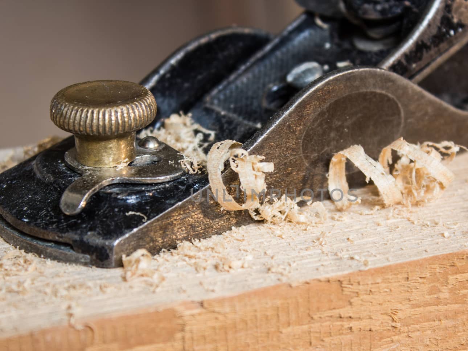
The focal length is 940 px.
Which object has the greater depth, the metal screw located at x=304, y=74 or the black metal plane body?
The more distant is the metal screw.
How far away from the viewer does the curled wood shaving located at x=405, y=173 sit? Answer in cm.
About 23.1 cm.
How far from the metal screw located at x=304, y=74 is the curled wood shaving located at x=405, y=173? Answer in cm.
~3.9 cm
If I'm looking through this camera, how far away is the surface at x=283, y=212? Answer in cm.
Roughly 22.0 cm from the viewpoint.
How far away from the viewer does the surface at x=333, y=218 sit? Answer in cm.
It's 22.2 cm away.
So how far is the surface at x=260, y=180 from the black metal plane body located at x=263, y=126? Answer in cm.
About 1.3 cm, straight-line.
